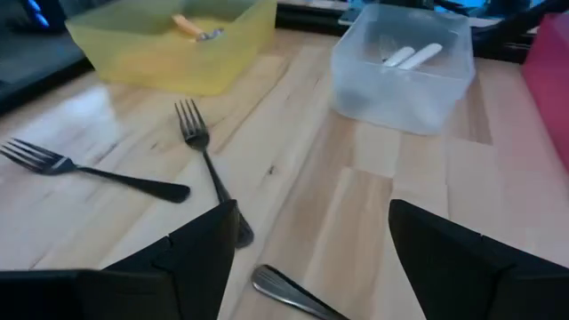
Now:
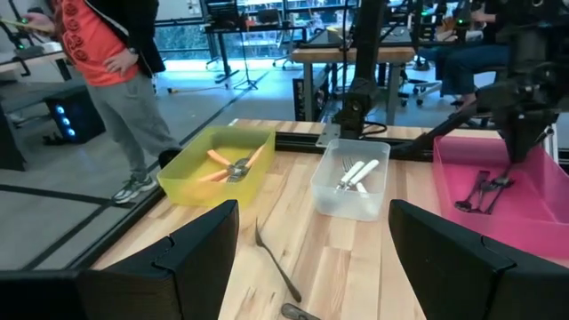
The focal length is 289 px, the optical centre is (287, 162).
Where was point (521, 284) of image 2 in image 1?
on the gripper
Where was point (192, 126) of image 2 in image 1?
hidden
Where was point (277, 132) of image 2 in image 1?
[282, 4]
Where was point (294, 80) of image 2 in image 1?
out of view
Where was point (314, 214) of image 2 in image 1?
[330, 114]
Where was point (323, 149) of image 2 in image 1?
[349, 29]
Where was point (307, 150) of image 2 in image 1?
[323, 30]
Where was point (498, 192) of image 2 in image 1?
out of view
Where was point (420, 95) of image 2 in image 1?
hidden
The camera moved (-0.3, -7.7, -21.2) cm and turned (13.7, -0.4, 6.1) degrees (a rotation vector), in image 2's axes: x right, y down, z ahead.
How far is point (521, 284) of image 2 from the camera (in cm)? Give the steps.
Same point in image 1: it moves with the camera, so can't triangulate
Depth by eye: about 5.3 cm
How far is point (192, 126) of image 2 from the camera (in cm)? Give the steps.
Same point in image 1: hidden, so can't triangulate
Depth by eye: about 308.7 cm
